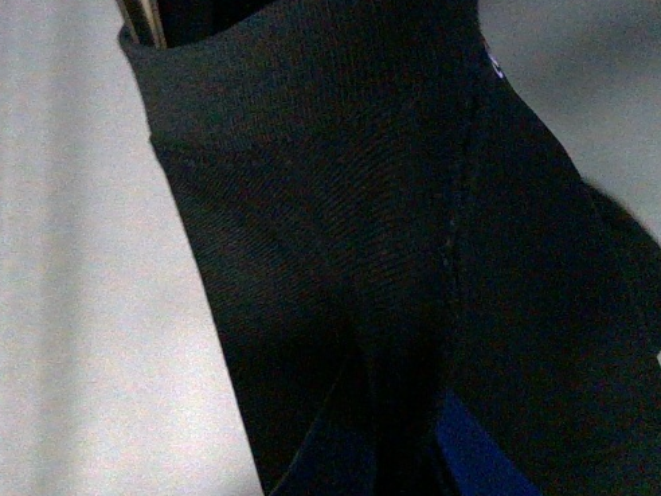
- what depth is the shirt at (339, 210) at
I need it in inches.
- 3.0 inches
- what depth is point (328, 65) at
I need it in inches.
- 2.8 inches
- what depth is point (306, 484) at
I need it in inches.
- 2.5 inches
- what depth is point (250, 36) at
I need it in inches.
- 3.0 inches
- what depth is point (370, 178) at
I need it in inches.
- 2.8 inches
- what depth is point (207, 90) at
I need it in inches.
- 3.4 inches
